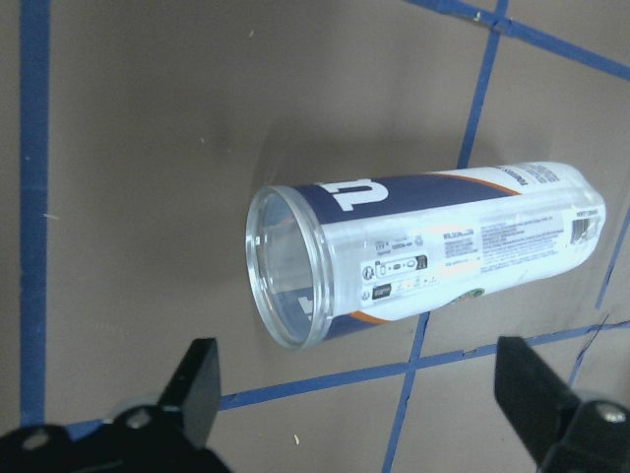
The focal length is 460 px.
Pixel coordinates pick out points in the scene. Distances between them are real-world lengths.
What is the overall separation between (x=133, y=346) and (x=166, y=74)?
0.13 meters

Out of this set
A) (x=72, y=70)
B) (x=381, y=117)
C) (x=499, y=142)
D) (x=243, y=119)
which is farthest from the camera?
(x=499, y=142)

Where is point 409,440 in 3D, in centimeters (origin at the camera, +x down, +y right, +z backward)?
(16.7, 6.9, -37.2)

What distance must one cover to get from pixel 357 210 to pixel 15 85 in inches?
5.62

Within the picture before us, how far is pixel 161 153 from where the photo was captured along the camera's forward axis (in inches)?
8.24

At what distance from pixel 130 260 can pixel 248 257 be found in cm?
5.7

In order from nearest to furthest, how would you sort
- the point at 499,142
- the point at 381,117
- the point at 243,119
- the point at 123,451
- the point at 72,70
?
the point at 123,451 → the point at 72,70 → the point at 243,119 → the point at 381,117 → the point at 499,142

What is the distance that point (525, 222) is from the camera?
0.791ft

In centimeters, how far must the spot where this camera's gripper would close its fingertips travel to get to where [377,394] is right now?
19.4

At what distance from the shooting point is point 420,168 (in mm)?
289

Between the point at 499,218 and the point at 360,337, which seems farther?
the point at 360,337

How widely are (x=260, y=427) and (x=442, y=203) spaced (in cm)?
17.9

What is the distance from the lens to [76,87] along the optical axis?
0.607 feet

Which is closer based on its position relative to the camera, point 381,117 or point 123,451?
point 123,451

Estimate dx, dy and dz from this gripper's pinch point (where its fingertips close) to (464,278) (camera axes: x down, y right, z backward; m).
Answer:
(-0.017, 0.057, -0.066)

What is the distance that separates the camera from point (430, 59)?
0.879 feet

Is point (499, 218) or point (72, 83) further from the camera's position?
point (499, 218)

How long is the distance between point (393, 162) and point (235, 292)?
0.393 ft

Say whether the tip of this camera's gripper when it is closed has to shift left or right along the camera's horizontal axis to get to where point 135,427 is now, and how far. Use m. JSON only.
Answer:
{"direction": "left", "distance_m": 0.050}

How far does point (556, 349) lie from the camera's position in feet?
1.47

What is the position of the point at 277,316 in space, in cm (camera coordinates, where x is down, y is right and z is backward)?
(3.9, -2.2, -22.1)

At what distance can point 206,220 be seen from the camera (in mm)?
229

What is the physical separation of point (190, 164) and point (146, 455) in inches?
6.05

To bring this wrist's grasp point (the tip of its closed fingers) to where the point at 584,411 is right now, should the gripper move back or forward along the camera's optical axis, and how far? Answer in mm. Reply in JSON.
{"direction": "back", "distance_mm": 59}

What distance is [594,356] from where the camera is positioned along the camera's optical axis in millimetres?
495

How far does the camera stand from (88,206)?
0.20m

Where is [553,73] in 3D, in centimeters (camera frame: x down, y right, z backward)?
(-11.4, 16.3, -32.4)
